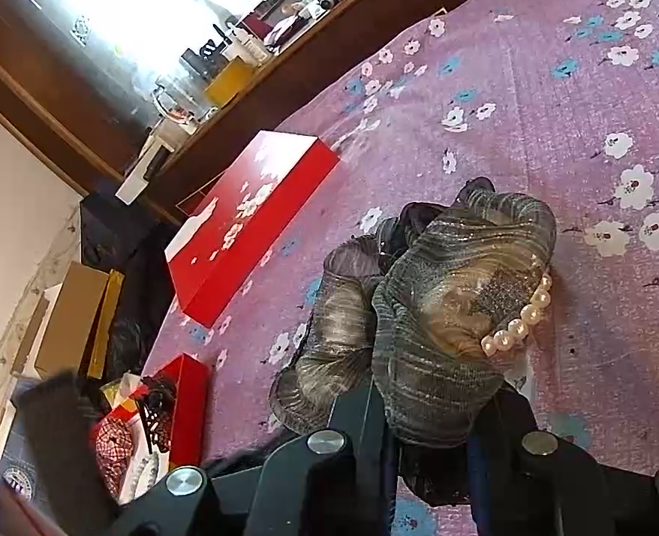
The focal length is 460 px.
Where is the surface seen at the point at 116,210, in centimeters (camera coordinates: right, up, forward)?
(-70.9, 17.2, 139.9)

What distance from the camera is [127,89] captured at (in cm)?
126.8

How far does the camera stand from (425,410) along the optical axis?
7.9cm

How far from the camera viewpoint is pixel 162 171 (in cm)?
114.7

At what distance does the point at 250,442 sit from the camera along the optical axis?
12.44 inches

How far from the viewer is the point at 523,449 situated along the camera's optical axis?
0.074 meters

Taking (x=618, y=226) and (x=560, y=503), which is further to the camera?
(x=618, y=226)

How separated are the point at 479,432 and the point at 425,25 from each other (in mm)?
531

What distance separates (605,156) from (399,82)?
1.063 ft

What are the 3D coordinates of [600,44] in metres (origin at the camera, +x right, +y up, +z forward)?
(0.190, 0.162, 0.262)

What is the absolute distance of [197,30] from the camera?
1.016 metres

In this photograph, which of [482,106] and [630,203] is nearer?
[630,203]

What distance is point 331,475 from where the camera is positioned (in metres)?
0.076

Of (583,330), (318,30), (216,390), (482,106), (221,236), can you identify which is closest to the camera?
(583,330)

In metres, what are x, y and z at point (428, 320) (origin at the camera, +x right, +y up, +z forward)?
(0.018, -0.010, 0.085)

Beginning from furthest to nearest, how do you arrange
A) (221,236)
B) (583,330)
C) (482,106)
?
(221,236) → (482,106) → (583,330)

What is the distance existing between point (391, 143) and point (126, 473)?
44.2 centimetres

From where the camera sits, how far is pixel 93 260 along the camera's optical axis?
154.6cm

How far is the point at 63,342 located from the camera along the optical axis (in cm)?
108.3

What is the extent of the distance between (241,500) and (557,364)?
15.2cm

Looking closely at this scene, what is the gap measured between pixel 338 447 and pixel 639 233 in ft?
0.579

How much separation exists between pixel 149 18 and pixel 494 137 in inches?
43.48

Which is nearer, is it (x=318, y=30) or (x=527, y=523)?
(x=527, y=523)
